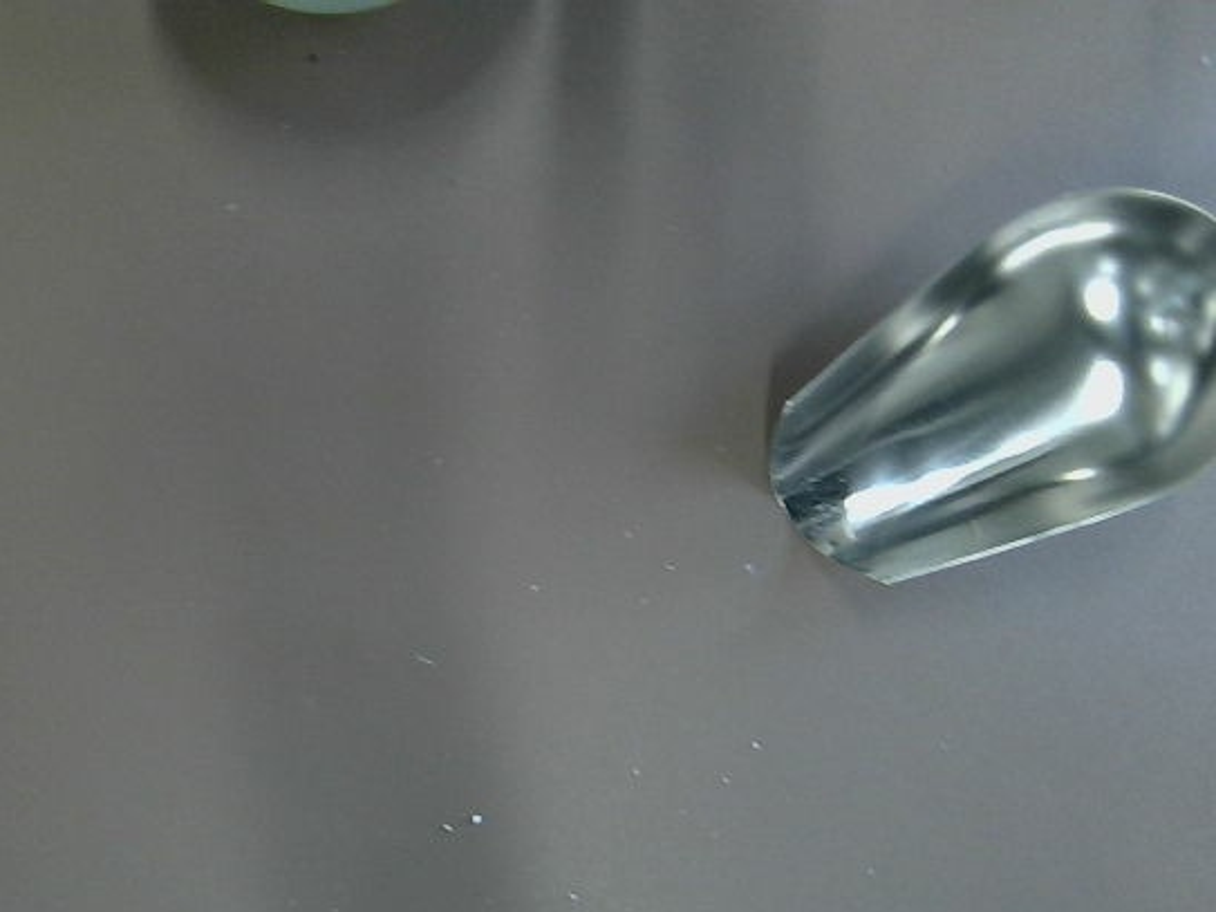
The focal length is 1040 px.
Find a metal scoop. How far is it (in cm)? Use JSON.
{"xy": [1004, 429], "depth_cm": 33.6}
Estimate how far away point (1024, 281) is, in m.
0.330
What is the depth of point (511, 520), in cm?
36.8
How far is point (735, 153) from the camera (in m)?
0.356
